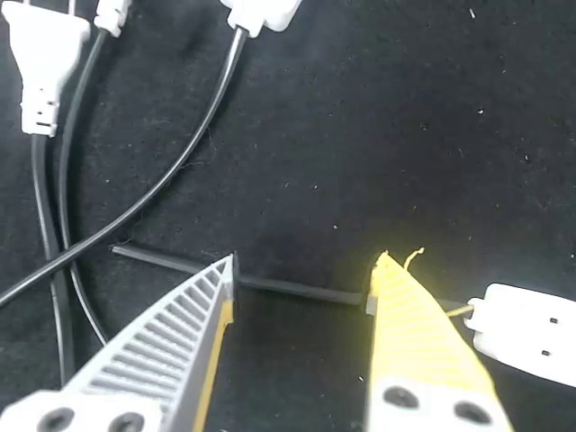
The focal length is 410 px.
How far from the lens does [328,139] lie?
0.520 feet

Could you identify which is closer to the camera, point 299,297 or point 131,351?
point 131,351

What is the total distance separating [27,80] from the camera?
5.18 inches

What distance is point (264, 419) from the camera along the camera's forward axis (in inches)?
5.75

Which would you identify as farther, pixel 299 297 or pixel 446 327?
pixel 299 297

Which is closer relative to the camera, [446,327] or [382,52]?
[446,327]

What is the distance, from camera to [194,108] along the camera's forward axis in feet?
0.489

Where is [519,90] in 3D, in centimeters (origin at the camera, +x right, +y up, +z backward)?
(10.4, 5.1, -17.6)

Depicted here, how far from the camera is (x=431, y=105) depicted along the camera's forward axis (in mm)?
168

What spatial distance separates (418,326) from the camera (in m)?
0.097

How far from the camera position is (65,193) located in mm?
135

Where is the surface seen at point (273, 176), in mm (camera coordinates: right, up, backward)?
(-1, 12, -153)

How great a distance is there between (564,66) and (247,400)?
19.4cm

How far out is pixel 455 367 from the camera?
3.31 inches

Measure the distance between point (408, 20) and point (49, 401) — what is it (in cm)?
17.5

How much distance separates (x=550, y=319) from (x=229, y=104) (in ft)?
0.458

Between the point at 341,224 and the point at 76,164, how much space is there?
0.317 ft
